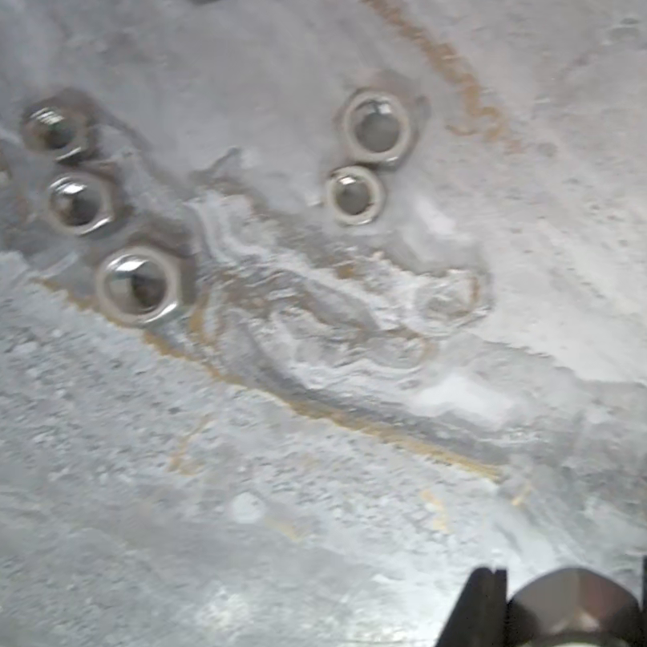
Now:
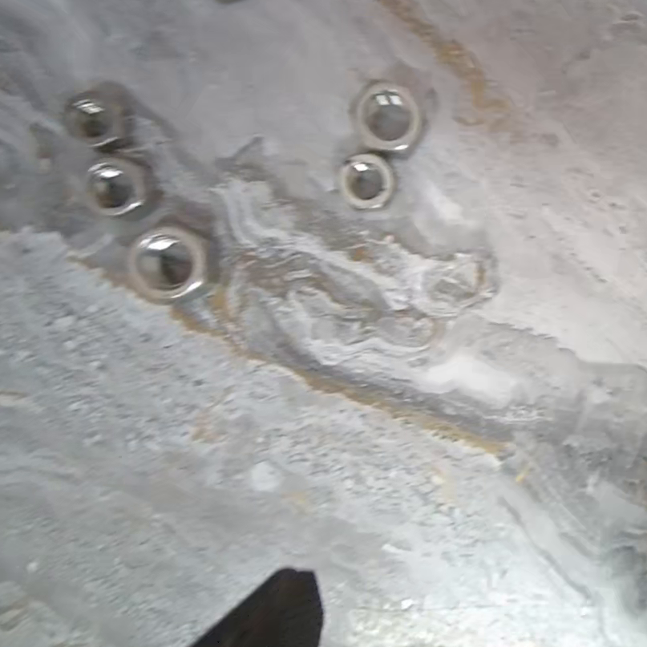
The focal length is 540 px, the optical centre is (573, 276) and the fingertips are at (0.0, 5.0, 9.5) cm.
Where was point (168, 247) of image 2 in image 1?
[139, 267]
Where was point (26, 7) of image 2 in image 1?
out of view
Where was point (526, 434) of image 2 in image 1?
[523, 457]
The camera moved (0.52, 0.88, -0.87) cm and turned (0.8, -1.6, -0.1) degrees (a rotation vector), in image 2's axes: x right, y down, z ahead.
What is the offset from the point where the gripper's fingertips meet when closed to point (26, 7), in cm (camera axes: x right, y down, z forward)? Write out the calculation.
Match in image 1: out of view, so can't triangulate
Estimated depth: about 17.9 cm
Right of the camera: about -18.2 cm
Down from the camera: about -8.4 cm
Offset = (right, down, depth) - fingertips = (-18.2, -8.4, 17.9) - (0.0, 5.0, 9.5) = (-18.2, -13.4, 8.4) cm
If I closed now, would that point be between the fingertips? no
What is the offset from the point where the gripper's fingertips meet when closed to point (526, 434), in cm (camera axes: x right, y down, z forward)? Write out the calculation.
Match in image 1: (523, 457)
Lens distortion: small
Corrected for the turn = (523, 457) rotated by (-0.8, 1.6, 0.1) degrees = (538, 465)
Disparity in y = 465 - 434 = 31 px
Pixels from centre = 465 - 276 = 189 px
Depth = (focal length * move down - pixels from centre * move ahead) / disparity = (540 * 0.88 - 189 * (-0.87)) / 31 = (475.2 - (-164.43)) / 31 = 639.63 / 31 = 20.6 cm
Right of the camera: about -1.8 cm
Down from the camera: about 5.6 cm
Offset = (right, down, depth) - fingertips = (-1.8, 5.6, 20.6) - (0.0, 5.0, 9.5) = (-1.8, 0.6, 11.1) cm
If I closed now, would that point be between the fingertips? no
